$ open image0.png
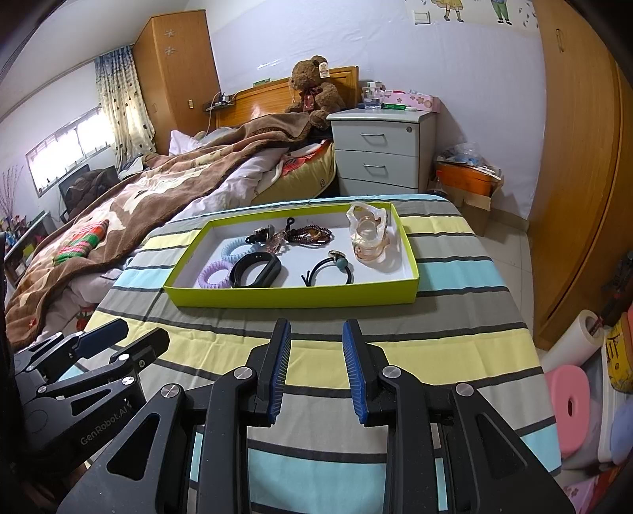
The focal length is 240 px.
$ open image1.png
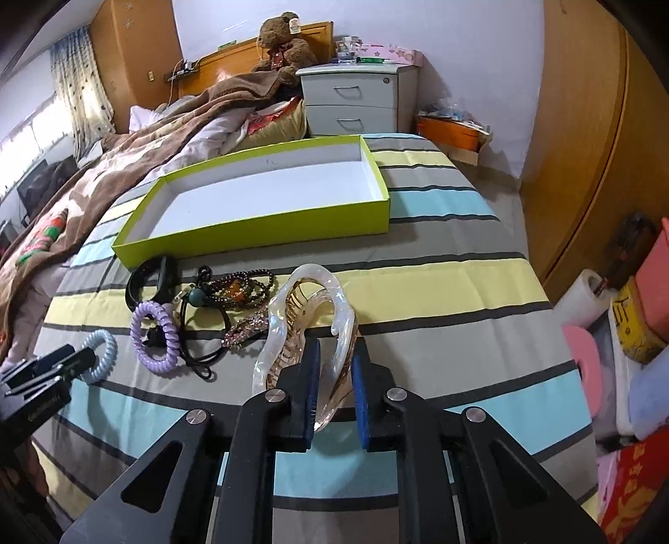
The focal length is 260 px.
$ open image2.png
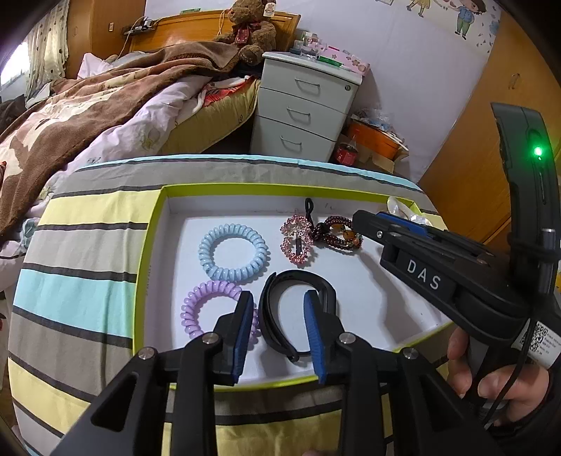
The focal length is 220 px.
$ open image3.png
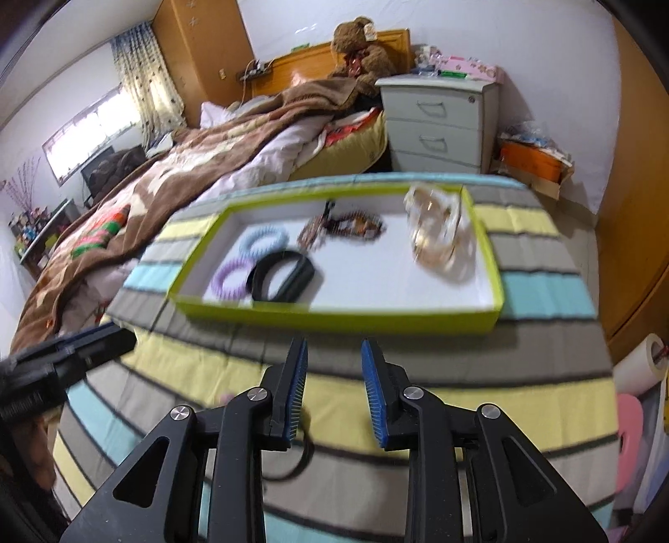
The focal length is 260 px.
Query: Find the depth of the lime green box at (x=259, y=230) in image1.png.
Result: 19.9 cm
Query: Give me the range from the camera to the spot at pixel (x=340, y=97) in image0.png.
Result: 102.7 cm
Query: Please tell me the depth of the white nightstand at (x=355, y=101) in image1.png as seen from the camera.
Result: 78.8 cm
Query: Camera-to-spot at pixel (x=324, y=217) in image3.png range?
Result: 26.2 cm
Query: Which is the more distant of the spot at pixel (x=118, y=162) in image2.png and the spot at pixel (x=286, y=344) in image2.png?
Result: the spot at pixel (x=118, y=162) in image2.png
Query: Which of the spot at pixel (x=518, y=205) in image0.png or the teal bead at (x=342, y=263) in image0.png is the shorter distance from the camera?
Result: the teal bead at (x=342, y=263) in image0.png
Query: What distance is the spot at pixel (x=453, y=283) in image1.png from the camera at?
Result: 17.0 cm
